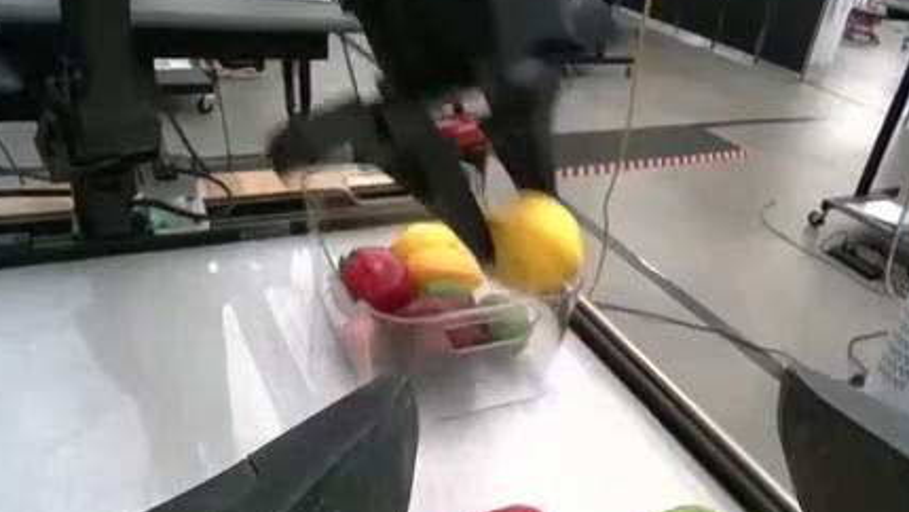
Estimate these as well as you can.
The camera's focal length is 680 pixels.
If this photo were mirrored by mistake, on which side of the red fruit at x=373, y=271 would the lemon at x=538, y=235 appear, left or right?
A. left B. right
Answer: A
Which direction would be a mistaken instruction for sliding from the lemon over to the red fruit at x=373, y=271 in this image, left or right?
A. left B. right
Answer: B
